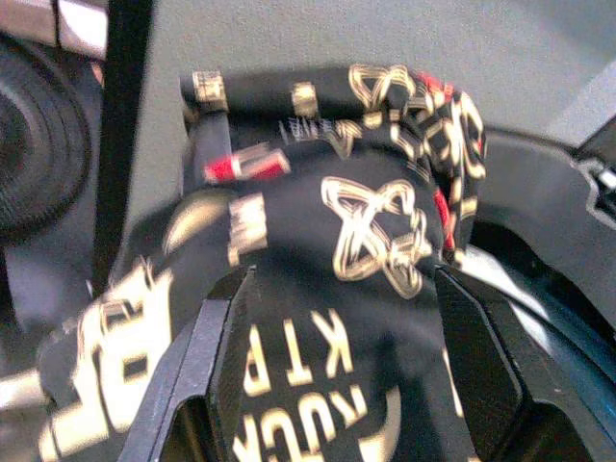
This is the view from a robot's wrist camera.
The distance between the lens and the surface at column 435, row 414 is 0.125 m.
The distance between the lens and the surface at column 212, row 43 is 0.398 m.
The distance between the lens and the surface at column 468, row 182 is 0.290 m.
